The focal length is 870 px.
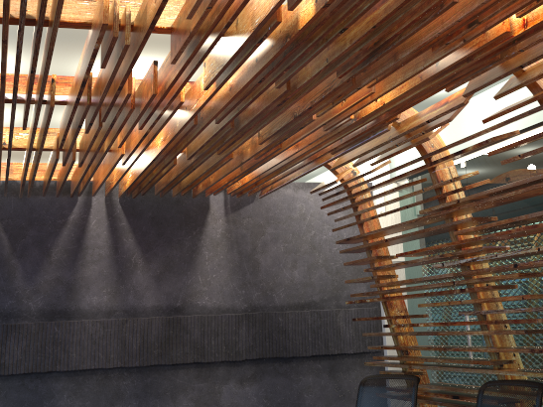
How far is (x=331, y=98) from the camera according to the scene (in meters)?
5.41

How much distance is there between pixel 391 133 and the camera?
666 centimetres

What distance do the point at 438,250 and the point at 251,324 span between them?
10.6ft

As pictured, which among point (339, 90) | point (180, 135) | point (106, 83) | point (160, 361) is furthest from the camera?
point (160, 361)

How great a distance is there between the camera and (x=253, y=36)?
13.5 ft

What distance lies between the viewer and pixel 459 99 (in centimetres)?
561

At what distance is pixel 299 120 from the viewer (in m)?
6.02

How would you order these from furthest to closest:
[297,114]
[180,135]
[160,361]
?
[160,361], [180,135], [297,114]

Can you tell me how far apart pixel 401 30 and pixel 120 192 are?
18.0ft

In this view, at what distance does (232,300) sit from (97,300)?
1.37 metres

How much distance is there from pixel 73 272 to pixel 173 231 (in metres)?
1.05

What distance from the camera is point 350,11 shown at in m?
3.81

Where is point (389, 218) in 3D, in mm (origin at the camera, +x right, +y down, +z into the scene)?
(1329, 166, 10028)

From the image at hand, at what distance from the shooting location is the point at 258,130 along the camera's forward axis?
626cm

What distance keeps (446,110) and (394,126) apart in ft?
3.45

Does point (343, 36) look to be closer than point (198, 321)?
Yes

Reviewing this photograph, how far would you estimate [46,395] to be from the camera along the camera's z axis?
349 inches

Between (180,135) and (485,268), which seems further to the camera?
(180,135)

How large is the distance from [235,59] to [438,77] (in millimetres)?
1250

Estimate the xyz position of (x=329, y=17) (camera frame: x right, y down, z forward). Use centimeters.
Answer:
(26, -83, 389)

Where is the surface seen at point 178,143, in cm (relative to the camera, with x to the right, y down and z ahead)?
(-70, -45, 662)

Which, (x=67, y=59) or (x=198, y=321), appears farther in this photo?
(x=198, y=321)

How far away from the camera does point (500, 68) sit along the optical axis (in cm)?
499
